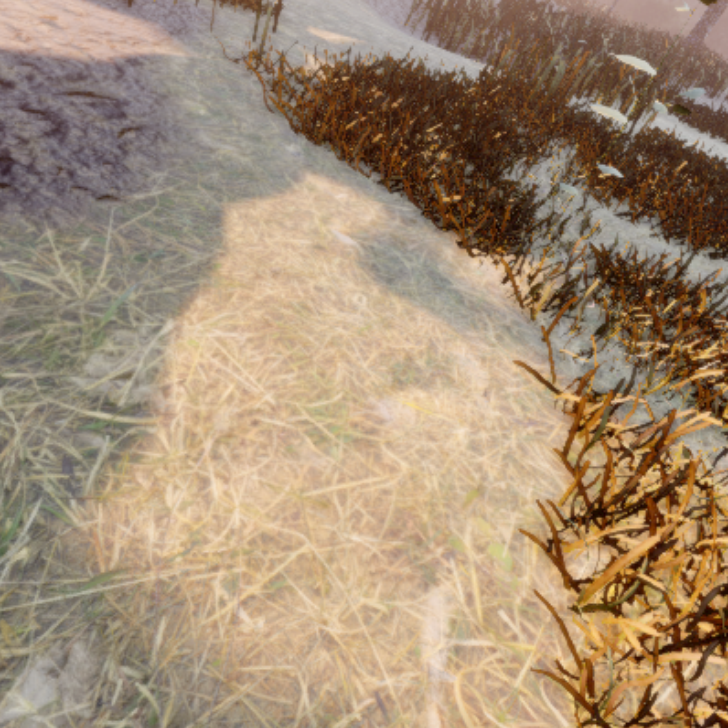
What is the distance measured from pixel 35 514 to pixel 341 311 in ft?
6.88

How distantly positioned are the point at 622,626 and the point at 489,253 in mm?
3057

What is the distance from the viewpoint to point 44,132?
4.06 m

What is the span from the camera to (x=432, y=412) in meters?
3.36

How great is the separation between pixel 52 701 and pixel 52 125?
12.9 ft

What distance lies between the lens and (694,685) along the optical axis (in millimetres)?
2707

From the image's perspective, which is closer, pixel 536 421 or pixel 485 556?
pixel 485 556

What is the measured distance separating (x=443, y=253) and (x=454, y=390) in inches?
68.2

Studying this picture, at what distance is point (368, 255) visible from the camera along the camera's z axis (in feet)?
14.5

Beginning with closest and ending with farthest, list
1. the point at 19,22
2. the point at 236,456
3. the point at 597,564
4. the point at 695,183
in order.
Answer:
the point at 236,456 → the point at 597,564 → the point at 19,22 → the point at 695,183

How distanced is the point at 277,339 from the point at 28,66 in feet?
12.4

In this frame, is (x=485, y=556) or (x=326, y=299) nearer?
(x=485, y=556)

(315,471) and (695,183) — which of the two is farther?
(695,183)

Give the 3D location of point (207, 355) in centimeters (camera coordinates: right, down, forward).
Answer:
(-82, -6, 303)

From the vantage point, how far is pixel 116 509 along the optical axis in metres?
2.28

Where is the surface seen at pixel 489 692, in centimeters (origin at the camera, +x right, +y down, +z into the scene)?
(45, 118, 233)

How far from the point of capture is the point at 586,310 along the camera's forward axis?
16.9 feet

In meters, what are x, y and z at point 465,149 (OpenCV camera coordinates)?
(1.21, -2.58, 6.77)

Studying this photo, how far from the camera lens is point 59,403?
98.9 inches

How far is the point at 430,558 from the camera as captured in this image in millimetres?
2654

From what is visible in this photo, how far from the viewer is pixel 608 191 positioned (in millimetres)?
7534

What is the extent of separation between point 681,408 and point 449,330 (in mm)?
1892

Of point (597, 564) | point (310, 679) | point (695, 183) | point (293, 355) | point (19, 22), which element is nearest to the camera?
point (310, 679)
